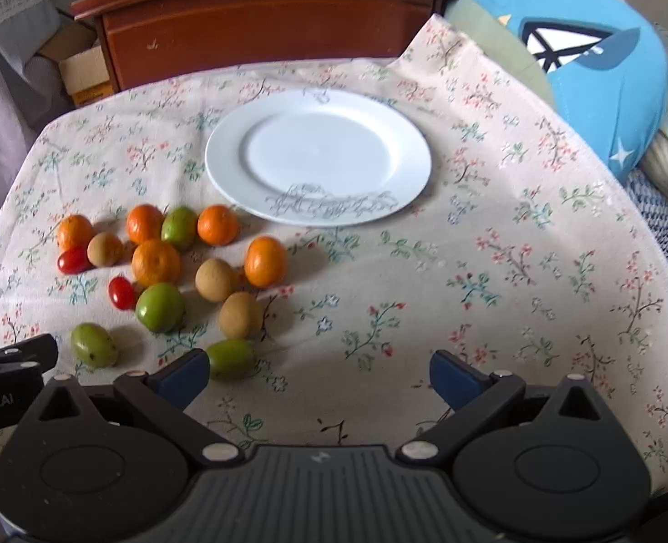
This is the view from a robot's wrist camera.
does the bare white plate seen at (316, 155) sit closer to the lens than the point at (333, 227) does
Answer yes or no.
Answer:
No
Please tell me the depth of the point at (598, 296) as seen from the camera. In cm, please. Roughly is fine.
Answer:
23 centimeters
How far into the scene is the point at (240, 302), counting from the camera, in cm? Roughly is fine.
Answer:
19 centimeters
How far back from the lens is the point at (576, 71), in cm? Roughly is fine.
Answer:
20 centimeters
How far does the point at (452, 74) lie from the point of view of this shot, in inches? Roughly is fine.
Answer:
14 inches
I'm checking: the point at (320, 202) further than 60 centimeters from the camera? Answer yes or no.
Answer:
No
